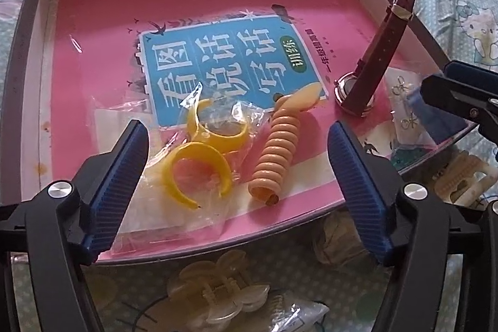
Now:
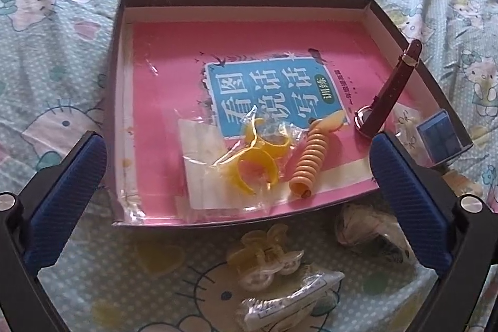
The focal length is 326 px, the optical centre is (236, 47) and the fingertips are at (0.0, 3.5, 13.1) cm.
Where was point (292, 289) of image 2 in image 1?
out of view
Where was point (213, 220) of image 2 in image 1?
[141, 250]
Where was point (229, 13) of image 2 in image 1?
out of view
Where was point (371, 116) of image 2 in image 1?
[356, 86]
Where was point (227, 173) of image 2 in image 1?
[159, 181]
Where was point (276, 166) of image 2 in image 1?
[228, 164]
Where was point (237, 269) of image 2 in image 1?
[186, 304]
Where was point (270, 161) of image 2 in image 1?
[220, 158]
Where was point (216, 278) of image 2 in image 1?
[158, 316]
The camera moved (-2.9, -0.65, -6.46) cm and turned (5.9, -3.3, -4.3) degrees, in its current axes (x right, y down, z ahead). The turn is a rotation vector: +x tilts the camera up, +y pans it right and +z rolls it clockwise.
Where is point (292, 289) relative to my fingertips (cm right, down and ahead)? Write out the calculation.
Same point in image 1: out of view, so can't triangulate
Estimated depth ~ 15.6 cm
Right of the camera ~ 3.5 cm
Down from the camera ~ 14.8 cm
From the fingertips = (right, down, depth) - fingertips = (3.5, 14.8, 15.6) - (0.0, 3.5, 13.1) = (3.5, 11.3, 2.5) cm
If I closed now, would that point be between the fingertips? no
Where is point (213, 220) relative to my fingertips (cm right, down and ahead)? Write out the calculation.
Same point in image 1: (141, 250)
Lens distortion: too large to triangulate
Estimated depth ~ 19.0 cm
Right of the camera ~ -1.5 cm
Down from the camera ~ 11.2 cm
From the fingertips = (right, down, depth) - fingertips = (-1.5, 11.2, 19.0) - (0.0, 3.5, 13.1) = (-1.5, 7.7, 5.9) cm
If I closed now, would that point be between the fingertips? no
